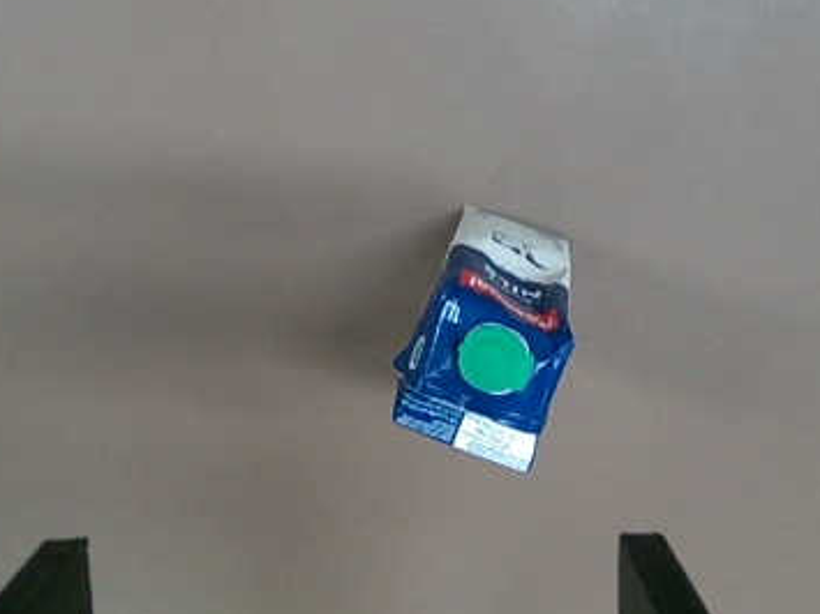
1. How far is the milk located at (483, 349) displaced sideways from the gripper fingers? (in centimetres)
4.6 cm to the right.
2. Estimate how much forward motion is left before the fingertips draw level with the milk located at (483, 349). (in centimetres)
~25.3 cm.
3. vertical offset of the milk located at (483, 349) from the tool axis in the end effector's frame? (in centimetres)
2.8 cm down.
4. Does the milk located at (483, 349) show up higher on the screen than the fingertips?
Yes.
